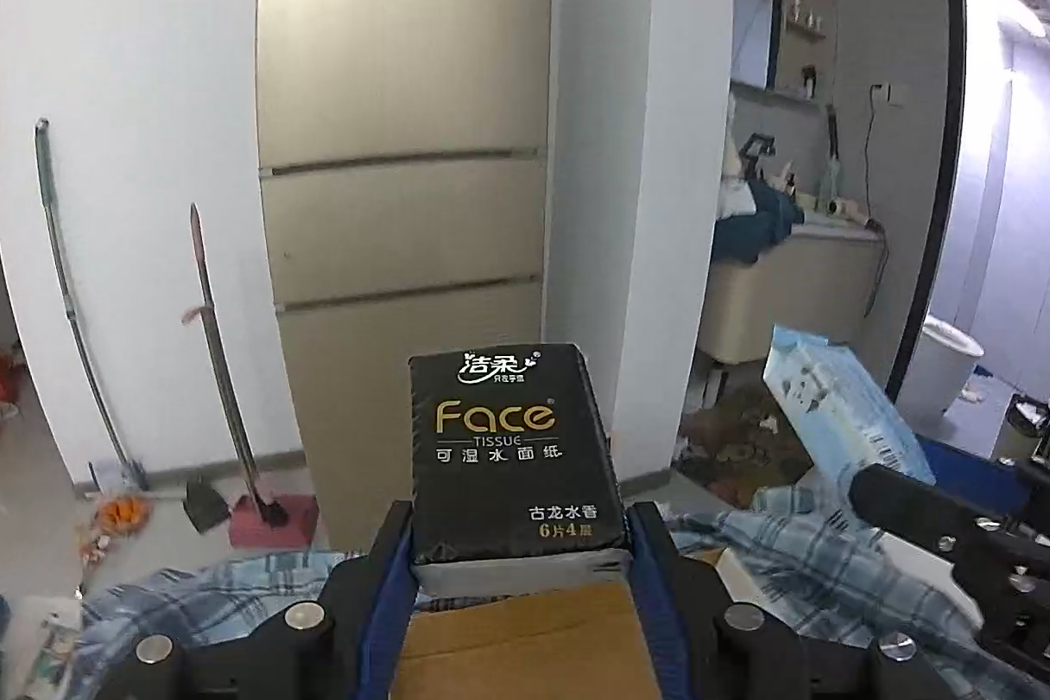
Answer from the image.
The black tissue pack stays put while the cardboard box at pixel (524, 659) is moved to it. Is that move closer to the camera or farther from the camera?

closer

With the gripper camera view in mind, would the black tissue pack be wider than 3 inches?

no

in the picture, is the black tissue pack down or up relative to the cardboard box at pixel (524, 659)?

up

